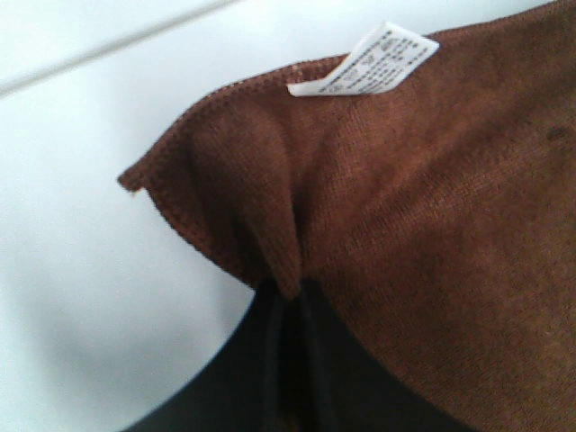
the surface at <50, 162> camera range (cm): 19
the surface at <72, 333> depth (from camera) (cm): 17
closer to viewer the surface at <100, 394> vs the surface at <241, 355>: surface at <241, 355>
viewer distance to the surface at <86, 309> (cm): 18
